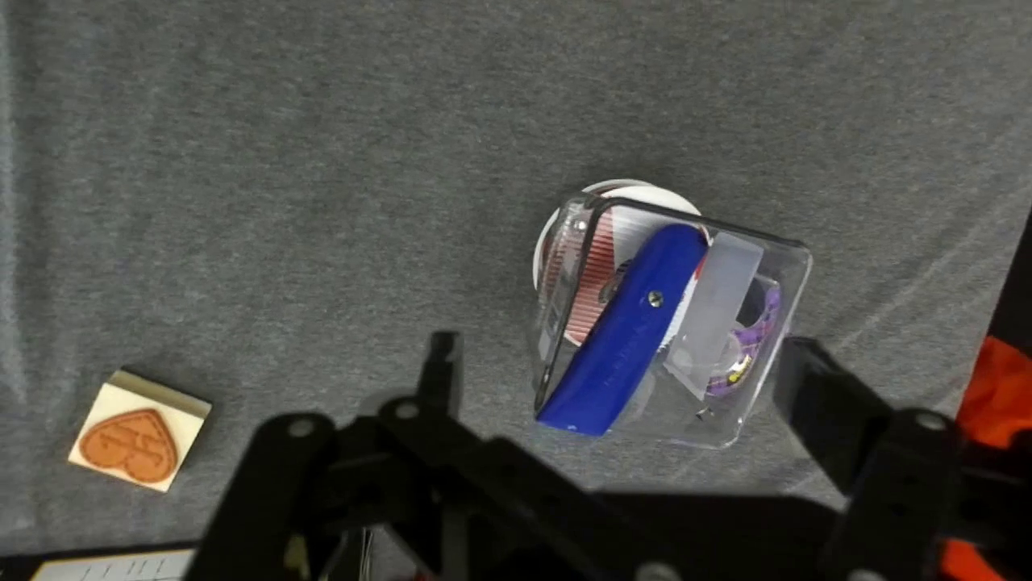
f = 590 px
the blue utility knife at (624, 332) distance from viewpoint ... 26.6 cm
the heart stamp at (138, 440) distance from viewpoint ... 30.9 cm
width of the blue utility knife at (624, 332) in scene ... 3.1 cm
